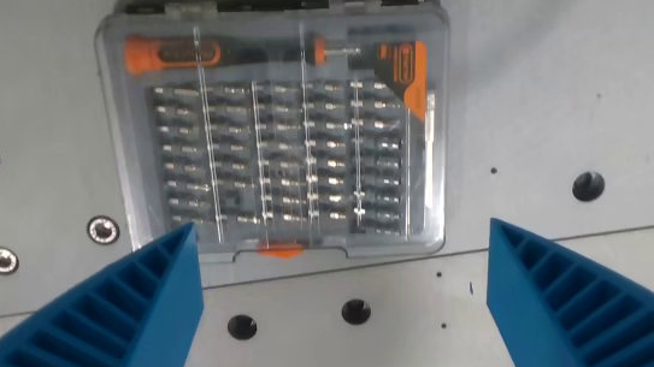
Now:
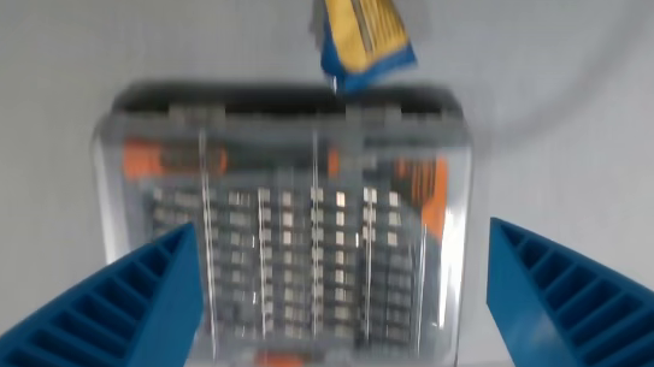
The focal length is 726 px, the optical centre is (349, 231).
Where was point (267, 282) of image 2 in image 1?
[265, 170]
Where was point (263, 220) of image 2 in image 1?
[257, 110]
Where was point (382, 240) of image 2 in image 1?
[369, 124]
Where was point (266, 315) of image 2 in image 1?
[266, 202]
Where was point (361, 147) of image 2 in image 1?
[346, 36]
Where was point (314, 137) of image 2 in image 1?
[301, 27]
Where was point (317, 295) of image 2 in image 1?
[312, 182]
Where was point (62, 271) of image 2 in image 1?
[75, 173]
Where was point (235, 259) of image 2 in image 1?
[234, 149]
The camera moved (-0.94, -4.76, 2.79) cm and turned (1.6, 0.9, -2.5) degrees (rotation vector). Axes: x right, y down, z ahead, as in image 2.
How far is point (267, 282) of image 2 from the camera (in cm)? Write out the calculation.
Match in image 1: (265, 170)
Lens distortion: small
With the camera's turn undone = (265, 170) rotated by (-1.6, -0.9, 2.5) degrees = (256, 186)
Disparity in y = 186 - 282 = -96 px
Pixels from centre = 186 - 231 = -45 px
Depth = (focal length * move down - pixels from centre * move ahead) / disparity = (726 * (-4.76) - (-45) * 2.79) / (-96) = (-3455.76 - (-125.55)) / (-96) = -3330.21 / (-96) = 34.7 cm
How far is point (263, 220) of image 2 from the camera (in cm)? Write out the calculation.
Match in image 1: (257, 110)
Lens distortion: small
With the camera's turn undone = (257, 110) rotated by (-1.6, -0.9, 2.5) degrees = (251, 126)
Disparity in y = 126 - 220 = -94 px
Pixels from centre = 126 - 231 = -105 px
Depth = (focal length * move down - pixels from centre * move ahead) / disparity = (726 * (-4.76) - (-105) * 2.79) / (-94) = (-3455.76 - (-292.95)) / (-94) = -3162.81 / (-94) = 33.6 cm
